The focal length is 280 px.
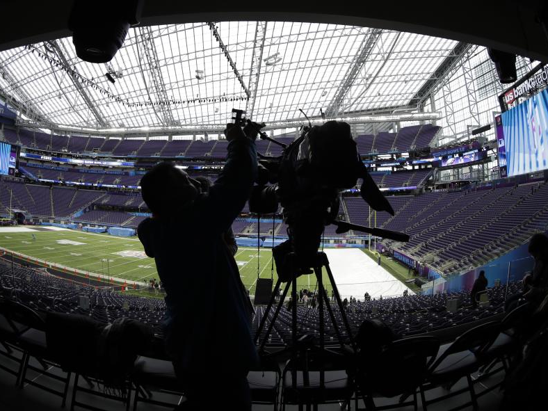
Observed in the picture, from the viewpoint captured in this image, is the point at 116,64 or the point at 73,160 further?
the point at 73,160

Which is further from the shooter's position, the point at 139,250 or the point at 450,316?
the point at 139,250

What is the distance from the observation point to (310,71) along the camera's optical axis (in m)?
27.1

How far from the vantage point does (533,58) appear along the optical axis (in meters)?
2.84

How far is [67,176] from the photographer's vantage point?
1671 inches

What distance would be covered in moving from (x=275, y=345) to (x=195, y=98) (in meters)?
32.0

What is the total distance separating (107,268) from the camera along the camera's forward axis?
16.9 meters

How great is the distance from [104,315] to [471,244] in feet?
60.4

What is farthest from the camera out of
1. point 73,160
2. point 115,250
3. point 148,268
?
point 73,160

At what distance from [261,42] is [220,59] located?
6.04m

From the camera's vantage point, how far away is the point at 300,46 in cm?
2420

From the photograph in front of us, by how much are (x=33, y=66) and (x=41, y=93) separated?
16.7 feet

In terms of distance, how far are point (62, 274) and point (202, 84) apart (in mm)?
21657

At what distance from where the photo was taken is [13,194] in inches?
1349

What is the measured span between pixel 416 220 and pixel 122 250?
25499 millimetres

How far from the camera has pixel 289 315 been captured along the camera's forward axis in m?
7.94

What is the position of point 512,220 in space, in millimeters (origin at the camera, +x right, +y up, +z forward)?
(13286, -809, 15755)

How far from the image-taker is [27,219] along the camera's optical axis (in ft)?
106

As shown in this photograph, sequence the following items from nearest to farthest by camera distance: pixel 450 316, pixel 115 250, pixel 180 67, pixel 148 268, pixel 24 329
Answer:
pixel 24 329, pixel 450 316, pixel 148 268, pixel 115 250, pixel 180 67

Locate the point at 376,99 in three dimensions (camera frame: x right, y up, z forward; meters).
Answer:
(11.82, 12.27, 32.52)

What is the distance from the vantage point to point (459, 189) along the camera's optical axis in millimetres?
26284

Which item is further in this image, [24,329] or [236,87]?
[236,87]

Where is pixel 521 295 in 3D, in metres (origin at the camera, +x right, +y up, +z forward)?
(2.60, -0.94, 2.98)
